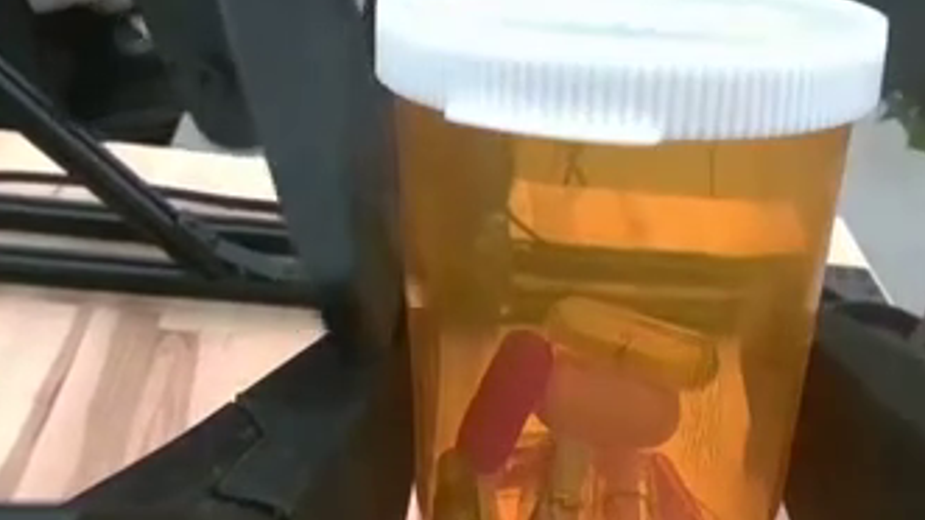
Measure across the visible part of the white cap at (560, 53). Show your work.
Real size ≈ 4.1 cm
Edges: (376, 44), (881, 71)
Size in pixels = √((881 - 376)² + (71 - 44)²) = 506 px
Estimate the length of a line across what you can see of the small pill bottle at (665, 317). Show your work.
Real size ≈ 3.6 cm
Edges: (409, 317), (814, 317)
Size in pixels = 814 - 409 = 405 px
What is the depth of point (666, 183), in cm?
6.9
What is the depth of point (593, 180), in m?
0.07
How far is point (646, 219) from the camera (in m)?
0.07
